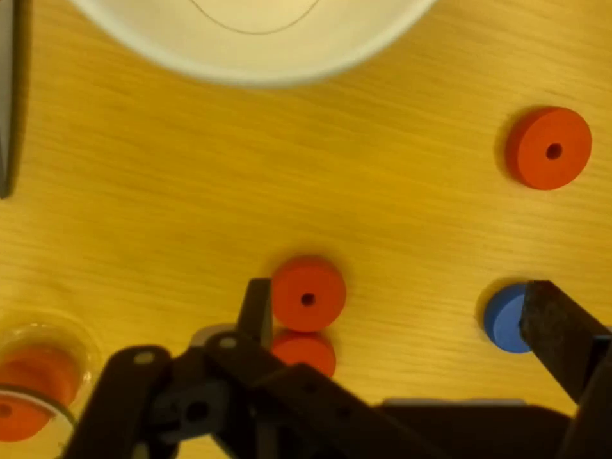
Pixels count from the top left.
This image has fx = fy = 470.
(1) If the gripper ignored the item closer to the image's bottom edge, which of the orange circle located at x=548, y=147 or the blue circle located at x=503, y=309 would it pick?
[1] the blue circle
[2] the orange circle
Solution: 2
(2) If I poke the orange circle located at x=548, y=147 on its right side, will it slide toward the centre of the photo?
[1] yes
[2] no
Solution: 1
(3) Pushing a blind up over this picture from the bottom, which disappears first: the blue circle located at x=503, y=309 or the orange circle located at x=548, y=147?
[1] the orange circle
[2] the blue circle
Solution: 2
